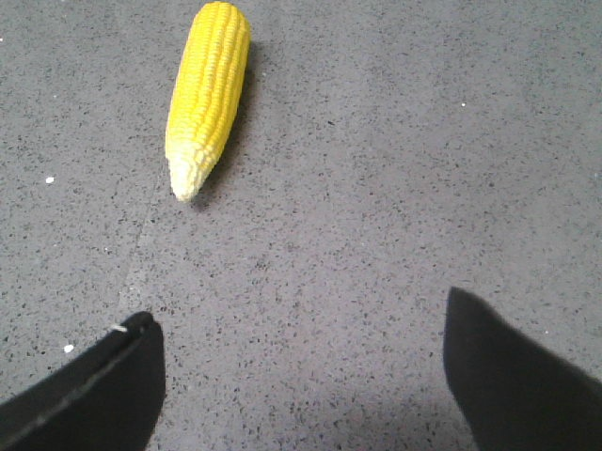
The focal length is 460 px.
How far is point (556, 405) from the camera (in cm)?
7.1
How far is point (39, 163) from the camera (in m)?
0.349
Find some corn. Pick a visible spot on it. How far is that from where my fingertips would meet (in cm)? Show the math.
Where the fingertips would meet: at (310, 341), depth: about 11.7 cm
Corn: at (205, 98), depth: about 32.0 cm
Ahead = object depth - fingertip depth = 32.0 - 11.7 = 20.3 cm
Right of the fingertips: about -6.7 cm
Down from the fingertips: about -11.2 cm
Total distance = sqrt(ahead^2 + right^2 + down^2) = sqrt(20.3^2 + (-6.7)^2 + (-11.2)^2) = 24.1 cm
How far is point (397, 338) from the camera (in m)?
0.265
